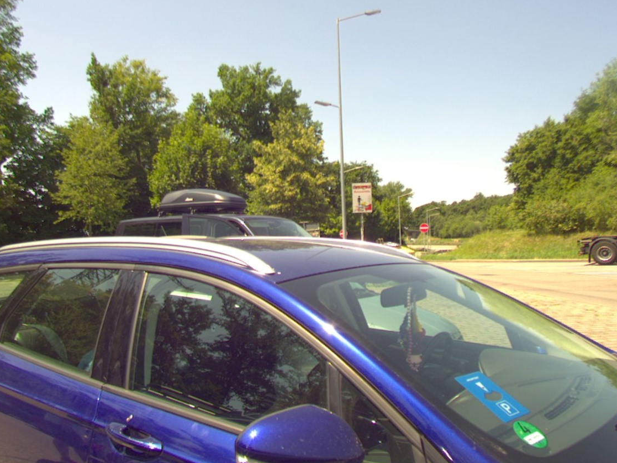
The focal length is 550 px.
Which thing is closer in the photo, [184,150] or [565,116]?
[184,150]

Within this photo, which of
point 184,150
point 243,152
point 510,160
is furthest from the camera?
point 243,152

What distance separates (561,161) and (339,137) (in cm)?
2725

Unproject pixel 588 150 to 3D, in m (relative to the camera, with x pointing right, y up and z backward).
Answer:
(23.77, 6.77, -49.64)

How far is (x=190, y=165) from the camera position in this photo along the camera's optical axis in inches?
1334

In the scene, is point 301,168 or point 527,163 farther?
point 527,163

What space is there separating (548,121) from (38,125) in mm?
42569

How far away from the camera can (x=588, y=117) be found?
166 ft

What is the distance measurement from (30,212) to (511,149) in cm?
4172

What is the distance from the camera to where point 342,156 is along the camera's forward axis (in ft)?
89.8

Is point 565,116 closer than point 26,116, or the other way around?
point 26,116

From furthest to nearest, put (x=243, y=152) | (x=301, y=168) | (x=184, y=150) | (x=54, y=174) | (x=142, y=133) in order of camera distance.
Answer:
(x=243, y=152) > (x=142, y=133) > (x=54, y=174) > (x=184, y=150) > (x=301, y=168)

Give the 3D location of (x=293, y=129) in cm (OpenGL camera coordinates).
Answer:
(-73, 447, -2492)

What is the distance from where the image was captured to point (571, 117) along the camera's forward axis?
5986 cm

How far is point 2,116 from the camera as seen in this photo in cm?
3498

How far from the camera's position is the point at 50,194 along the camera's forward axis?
119ft

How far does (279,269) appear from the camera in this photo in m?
2.58

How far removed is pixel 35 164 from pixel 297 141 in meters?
22.0

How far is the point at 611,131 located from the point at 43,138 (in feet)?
142

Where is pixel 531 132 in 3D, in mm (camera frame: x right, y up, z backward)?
(19993, 8659, -51969)

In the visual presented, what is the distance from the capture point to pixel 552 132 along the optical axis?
49527 millimetres

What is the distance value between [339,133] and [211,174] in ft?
34.2

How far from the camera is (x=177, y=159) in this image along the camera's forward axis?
114 ft
